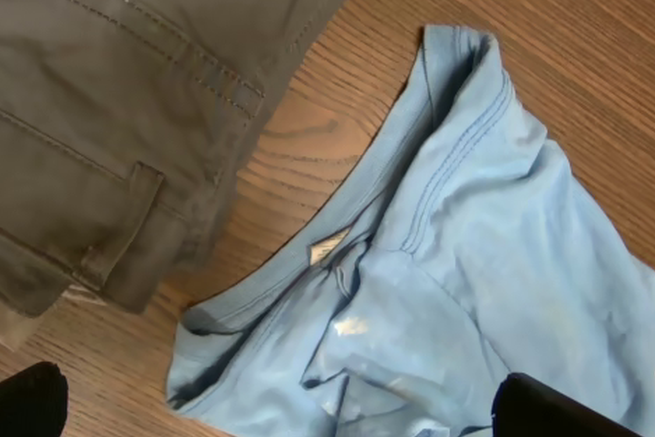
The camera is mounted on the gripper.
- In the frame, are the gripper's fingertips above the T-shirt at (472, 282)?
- no
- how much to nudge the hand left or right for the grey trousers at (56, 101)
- left 77 millimeters
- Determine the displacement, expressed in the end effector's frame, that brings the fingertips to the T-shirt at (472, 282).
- right 105 millimeters, down 65 millimeters and forward 142 millimeters
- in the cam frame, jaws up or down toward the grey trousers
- up
